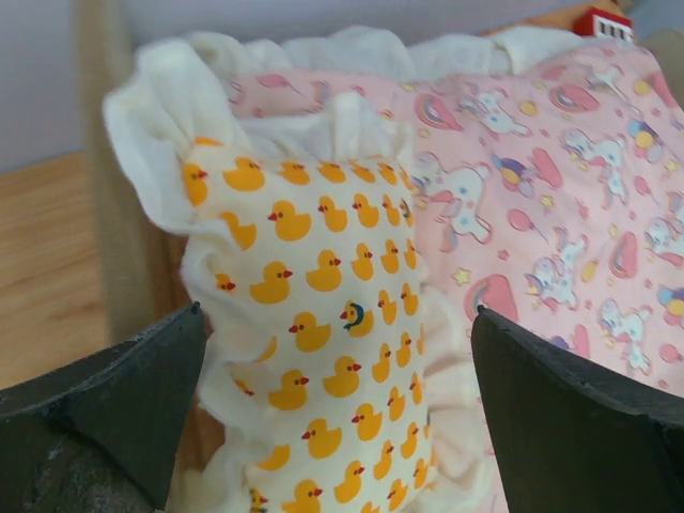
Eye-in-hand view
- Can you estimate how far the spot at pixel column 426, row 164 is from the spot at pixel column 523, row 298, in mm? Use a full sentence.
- The segment joining the spot at pixel column 523, row 298 and the spot at pixel column 426, row 164 has a length of 106 mm.
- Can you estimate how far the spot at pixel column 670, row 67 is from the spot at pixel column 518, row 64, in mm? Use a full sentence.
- The segment joining the spot at pixel column 518, row 64 and the spot at pixel column 670, row 67 has a length of 164 mm.
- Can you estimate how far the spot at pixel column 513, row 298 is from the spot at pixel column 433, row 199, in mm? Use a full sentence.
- The segment joining the spot at pixel column 433, row 199 and the spot at pixel column 513, row 298 has a length of 83 mm.
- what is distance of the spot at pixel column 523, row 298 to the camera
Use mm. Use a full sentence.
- The spot at pixel column 523, row 298 appears at a camera distance of 293 mm.
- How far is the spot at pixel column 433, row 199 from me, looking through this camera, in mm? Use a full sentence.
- The spot at pixel column 433, row 199 has a depth from the camera of 273 mm.
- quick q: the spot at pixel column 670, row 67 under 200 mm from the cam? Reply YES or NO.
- NO.
